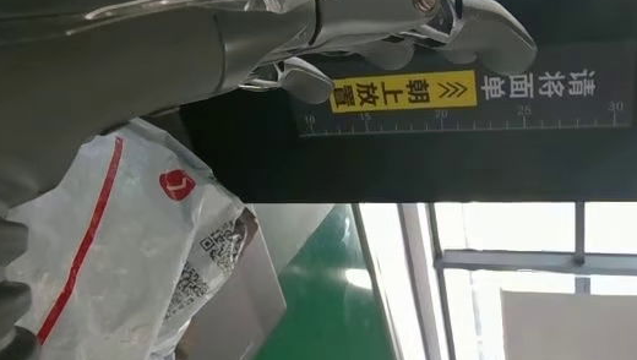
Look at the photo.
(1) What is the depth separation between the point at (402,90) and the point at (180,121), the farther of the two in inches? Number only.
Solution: 3.1
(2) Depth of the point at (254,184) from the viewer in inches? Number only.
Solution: 14.9
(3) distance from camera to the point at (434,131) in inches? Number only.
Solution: 11.9
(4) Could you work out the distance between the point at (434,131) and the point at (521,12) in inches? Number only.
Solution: 3.2
